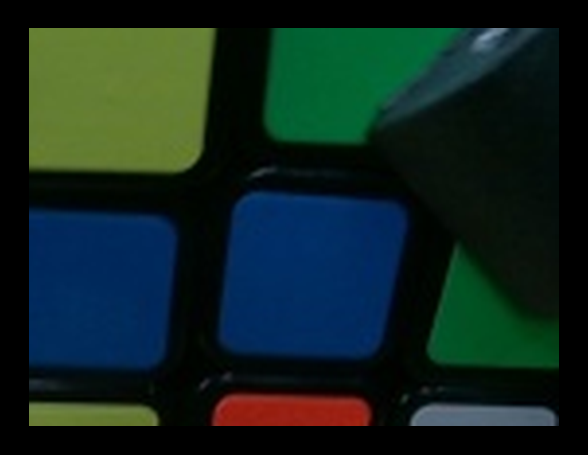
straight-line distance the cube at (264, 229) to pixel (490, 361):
2.7 centimeters
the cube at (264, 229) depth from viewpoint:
8.2 centimeters
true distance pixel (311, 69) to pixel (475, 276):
2.6 centimeters
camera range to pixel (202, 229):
8.1 centimeters
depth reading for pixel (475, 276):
8.5 centimeters
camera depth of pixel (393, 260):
8.4 centimeters
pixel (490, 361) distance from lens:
8.8 centimeters
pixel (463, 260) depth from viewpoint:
8.4 centimeters
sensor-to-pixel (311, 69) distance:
7.8 centimeters
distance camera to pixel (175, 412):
8.6 centimeters
